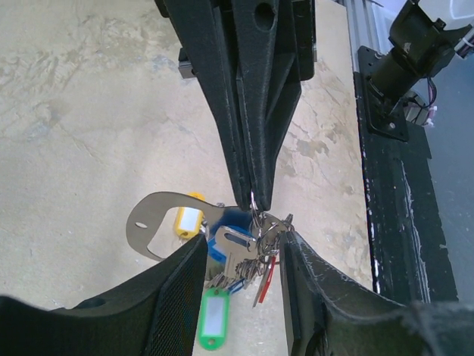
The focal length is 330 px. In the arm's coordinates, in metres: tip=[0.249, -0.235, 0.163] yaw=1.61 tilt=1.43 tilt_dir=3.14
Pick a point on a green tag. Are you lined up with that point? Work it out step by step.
Green tag: at (213, 310)
Spot straight below the gripper: (239, 248)
Gap right in the image ≈ 0.017 m (measured parallel to the ground, though from here the point appears left of the landing spot)
Gap up in the image ≈ -0.001 m
Image right, in the arm's axes = (cos(yaw), sin(yaw)) = (cos(1.61), sin(1.61)) = (-0.039, 0.999)
Image up, in the arm's axes = (-sin(yaw), cos(yaw)) = (-0.999, -0.039)
Move = gap right * image right + gap up * image up = 0.017 * (-0.039, 0.999) + (-0.001) * (-0.999, -0.039) = (0.000, 0.017) m
New position = tip + move = (0.249, -0.235) + (0.000, 0.017) = (0.249, -0.218) m
Distance to move = sqrt(0.000^2 + 0.017^2) = 0.017 m
Lined up (within 0.02 m)? 0.017 < 0.02, so yes
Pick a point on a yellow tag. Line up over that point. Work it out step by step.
Yellow tag: at (189, 217)
Spot straight below the gripper: (239, 248)
Gap right in the image ≈ -0.014 m
Gap up in the image ≈ 0.081 m
Image right, in the arm's axes = (cos(yaw), sin(yaw)) = (cos(1.61), sin(1.61)) = (-0.039, 0.999)
Image up, in the arm's axes = (-sin(yaw), cos(yaw)) = (-0.999, -0.039)
Move = gap right * image right + gap up * image up = -0.014 * (-0.039, 0.999) + 0.081 * (-0.999, -0.039) = (-0.080, -0.017) m
New position = tip + move = (0.249, -0.235) + (-0.080, -0.017) = (0.169, -0.252) m
Distance to move = sqrt((-0.080)^2 + (-0.017)^2) = 0.082 m
Already lined up (within 0.02 m)? 0.082 >= 0.02, so no
